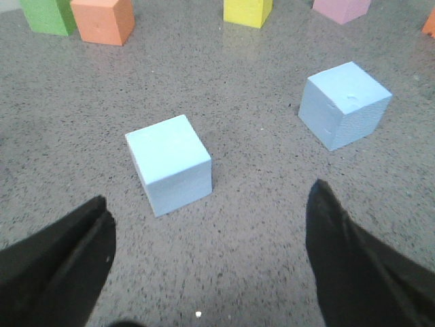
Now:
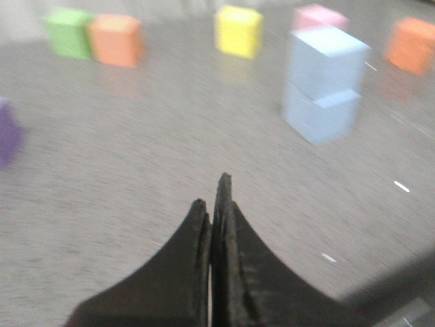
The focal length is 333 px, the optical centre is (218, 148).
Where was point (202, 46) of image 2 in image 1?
[203, 13]
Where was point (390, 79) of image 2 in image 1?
[428, 57]
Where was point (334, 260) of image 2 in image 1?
hidden
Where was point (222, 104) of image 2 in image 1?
[227, 97]
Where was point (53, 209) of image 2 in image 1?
hidden
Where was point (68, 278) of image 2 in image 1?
out of view
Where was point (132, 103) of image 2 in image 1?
[121, 98]
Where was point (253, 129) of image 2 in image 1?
[264, 133]
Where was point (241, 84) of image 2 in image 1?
[249, 68]
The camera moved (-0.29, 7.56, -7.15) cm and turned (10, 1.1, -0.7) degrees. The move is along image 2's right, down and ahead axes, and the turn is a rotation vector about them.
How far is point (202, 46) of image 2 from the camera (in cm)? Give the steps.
Match in image 1: (203, 13)
Lens distortion: small
With the camera's turn undone = (203, 13) rotated by (-10, -1.1, 0.7) degrees = (199, 77)
Disparity in y = 77 - 46 = 31 px
Pixels from centre = 77 - 148 = -71 px
Depth = (focal length × move down - pixels from centre × move ahead) / disparity = (333 × 7.56 - (-71) × (-7.15)) / 31 = (2517.48 - 507.65) / 31 = 2009.83 / 31 = 64.8 cm
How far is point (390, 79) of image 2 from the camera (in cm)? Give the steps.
Match in image 1: (428, 57)
Lens distortion: small
With the camera's turn undone = (428, 57) rotated by (-10, -1.1, 0.7) degrees = (414, 120)
Disparity in y = 120 - 79 = 41 px
Pixels from centre = 120 - 148 = -28 px
Depth = (focal length × move down - pixels from centre × move ahead) / disparity = (333 × 7.56 - (-28) × (-7.15)) / 41 = (2517.48 - 200.2) / 41 = 2317.28 / 41 = 56.5 cm
